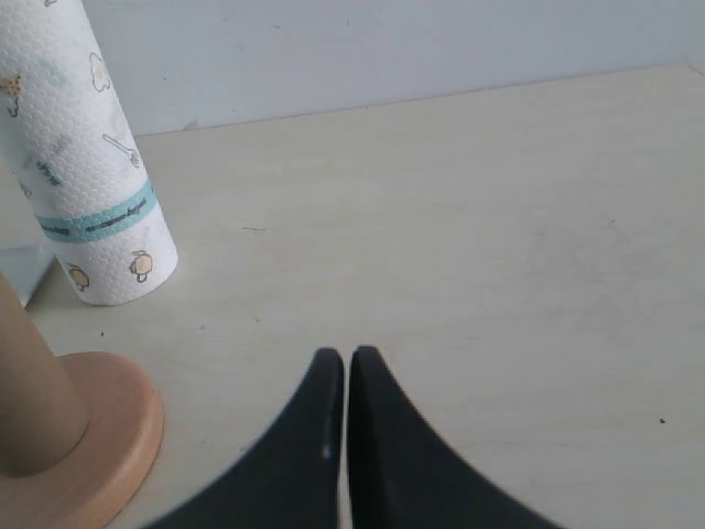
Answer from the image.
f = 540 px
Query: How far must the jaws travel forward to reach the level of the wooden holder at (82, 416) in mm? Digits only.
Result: 154
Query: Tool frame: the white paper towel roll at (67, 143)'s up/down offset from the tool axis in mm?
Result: up 8
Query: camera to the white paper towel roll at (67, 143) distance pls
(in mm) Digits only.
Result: 356
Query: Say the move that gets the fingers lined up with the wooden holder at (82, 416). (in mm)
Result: left 148, down 126
